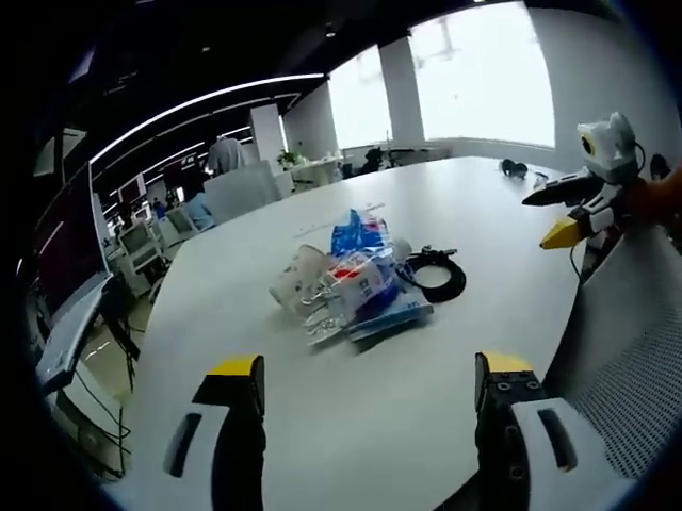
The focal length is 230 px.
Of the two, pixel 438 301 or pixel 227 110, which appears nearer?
pixel 438 301

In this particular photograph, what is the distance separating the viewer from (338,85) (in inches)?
135.18

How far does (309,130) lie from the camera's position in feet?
15.922

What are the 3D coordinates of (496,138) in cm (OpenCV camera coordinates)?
(146.5, -135.7, 190.3)

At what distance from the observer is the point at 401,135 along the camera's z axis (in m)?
2.909

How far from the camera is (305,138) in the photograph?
5.147m

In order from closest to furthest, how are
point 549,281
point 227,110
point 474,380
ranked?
point 474,380, point 549,281, point 227,110

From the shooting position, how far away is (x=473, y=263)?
0.345m

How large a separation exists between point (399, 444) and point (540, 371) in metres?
0.160

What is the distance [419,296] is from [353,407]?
158 millimetres

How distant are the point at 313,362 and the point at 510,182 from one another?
101.5 centimetres

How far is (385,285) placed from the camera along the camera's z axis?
0.287 meters

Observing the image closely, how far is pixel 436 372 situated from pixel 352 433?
0.101 metres

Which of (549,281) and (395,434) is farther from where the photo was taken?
(549,281)

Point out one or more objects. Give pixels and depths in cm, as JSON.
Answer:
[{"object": "white table", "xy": [352, 405], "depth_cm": 18.1}]

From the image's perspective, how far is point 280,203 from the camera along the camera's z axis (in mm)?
973

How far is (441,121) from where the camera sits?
2.347m

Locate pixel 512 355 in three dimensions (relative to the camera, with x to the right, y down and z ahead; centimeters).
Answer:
(15.9, 10.0, 18.8)
